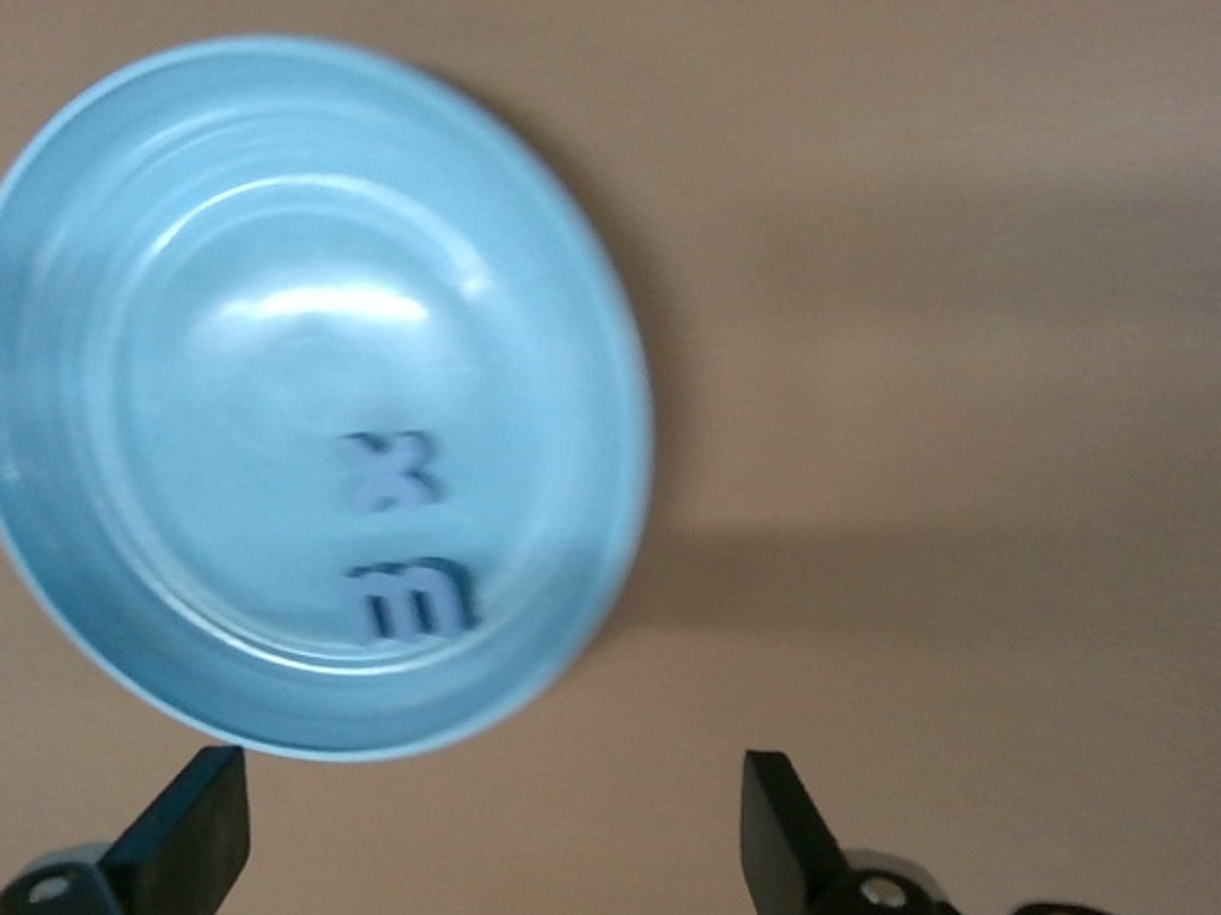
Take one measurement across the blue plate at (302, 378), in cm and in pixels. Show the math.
Real size ≈ 19.6 cm
Opposite edges: (304, 40), (304, 755)
Size in pixels = 755 - 40 = 715 px
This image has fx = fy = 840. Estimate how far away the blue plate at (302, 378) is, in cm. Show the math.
Depth = focal length * real size / size in pixels = 840 * 19.6 / 715 = 23.0 cm
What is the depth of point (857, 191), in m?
0.210
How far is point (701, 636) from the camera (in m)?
0.249
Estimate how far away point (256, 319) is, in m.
0.241
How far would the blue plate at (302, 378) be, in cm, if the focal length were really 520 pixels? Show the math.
Depth = focal length * real size / size in pixels = 520 * 19.6 / 715 = 14.3 cm
